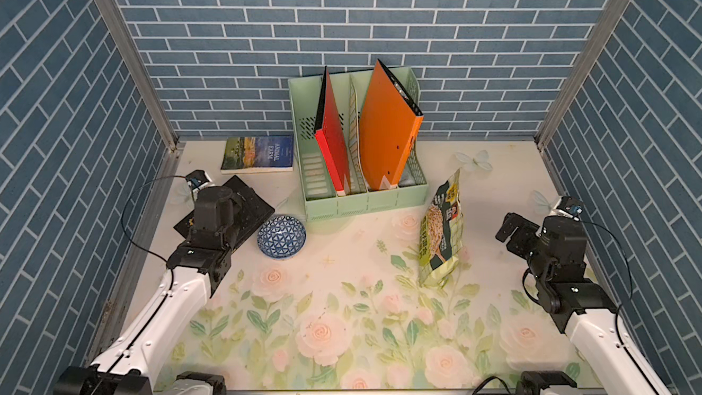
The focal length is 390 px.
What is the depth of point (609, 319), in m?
0.542
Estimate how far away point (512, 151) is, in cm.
122.0
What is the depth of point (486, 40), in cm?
100.5
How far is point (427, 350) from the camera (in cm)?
83.7
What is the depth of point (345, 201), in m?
0.996
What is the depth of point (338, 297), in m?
0.910
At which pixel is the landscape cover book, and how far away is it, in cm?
(242, 154), 118.0 cm
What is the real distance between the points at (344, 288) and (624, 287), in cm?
66.6
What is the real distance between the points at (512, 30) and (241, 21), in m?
0.682
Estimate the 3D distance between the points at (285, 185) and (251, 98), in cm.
27.4
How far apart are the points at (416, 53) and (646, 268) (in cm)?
72.7
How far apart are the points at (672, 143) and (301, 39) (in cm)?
84.8
